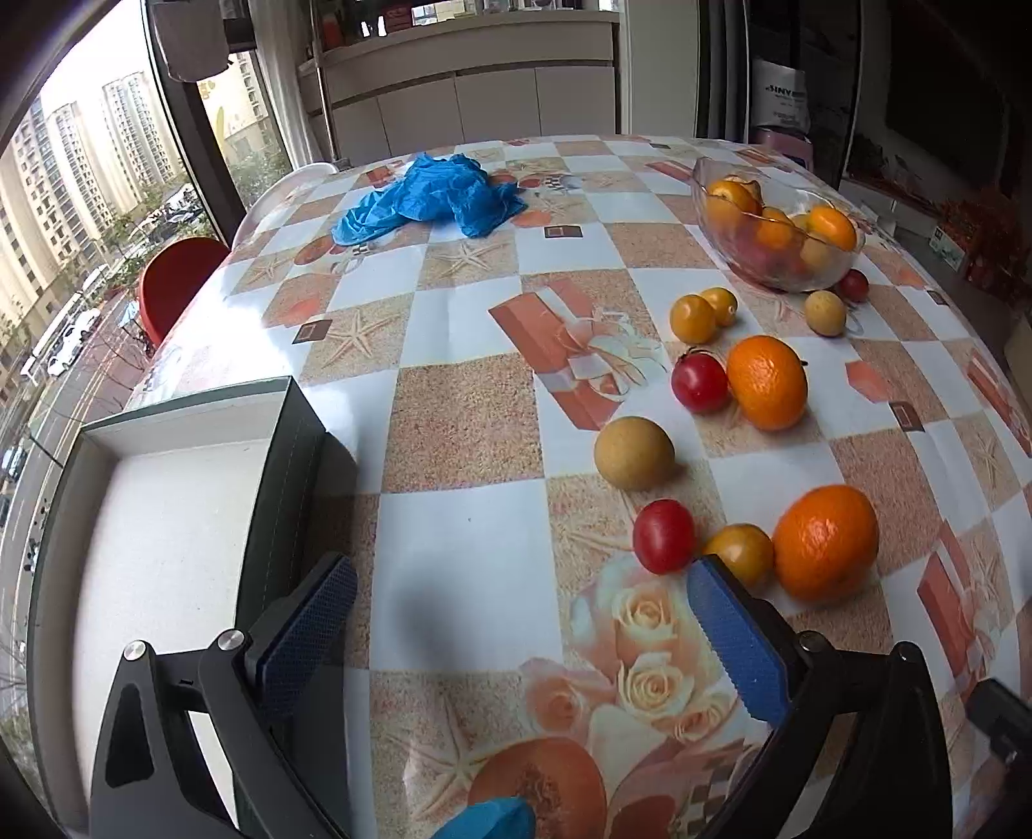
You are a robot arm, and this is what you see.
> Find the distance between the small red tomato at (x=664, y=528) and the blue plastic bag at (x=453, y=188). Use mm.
277 millimetres
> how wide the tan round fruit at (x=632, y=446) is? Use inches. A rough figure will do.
1 inch
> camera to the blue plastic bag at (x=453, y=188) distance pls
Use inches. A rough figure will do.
10 inches
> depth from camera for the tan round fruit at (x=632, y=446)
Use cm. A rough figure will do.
12 centimetres
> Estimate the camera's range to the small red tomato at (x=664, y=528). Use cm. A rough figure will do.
11 centimetres
